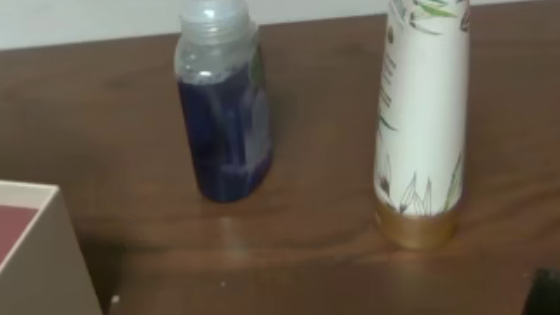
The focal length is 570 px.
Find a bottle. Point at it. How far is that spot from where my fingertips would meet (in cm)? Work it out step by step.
Where the fingertips would meet: at (242, 311), depth ≈ 9.5 cm
Bottle: at (220, 63), depth ≈ 32.6 cm
Forward = object depth - fingertip depth = 32.6 - 9.5 = 23.1 cm
Right of the fingertips ≈ -1.3 cm
Down from the fingertips ≈ -5.8 cm
Straight-line distance = √(forward² + right² + down²) = √(23.1² + (-1.3)² + (-5.8)²) = 23.9 cm
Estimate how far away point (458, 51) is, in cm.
25.9
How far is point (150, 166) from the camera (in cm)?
41.6
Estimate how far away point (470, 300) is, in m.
0.288
